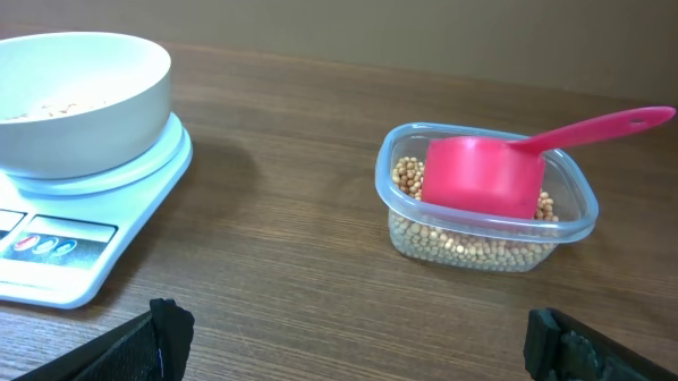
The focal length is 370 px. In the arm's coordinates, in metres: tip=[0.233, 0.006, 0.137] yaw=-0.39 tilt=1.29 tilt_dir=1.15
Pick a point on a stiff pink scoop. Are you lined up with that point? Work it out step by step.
Stiff pink scoop: pixel (482, 174)
Spot straight below the gripper: below the image
Gap right in the image ≈ 0.086 m
Gap up in the image ≈ 0.143 m
Image right, in the arm's axes = (cos(yaw), sin(yaw)) = (cos(-0.39), sin(-0.39)) = (0.925, -0.380)
Image up, in the arm's axes = (-sin(yaw), cos(yaw)) = (0.380, 0.925)
Move = gap right * image right + gap up * image up = 0.086 * (0.925, -0.380) + 0.143 * (0.380, 0.925) = (0.134, 0.100) m
New position = tip + move = (0.233, 0.006) + (0.134, 0.100) = (0.367, 0.106) m
Length of the move = sqrt(0.134^2 + 0.100^2) = 0.167 m
Lined up (within 0.02 m)? 0.167 >= 0.02, so no
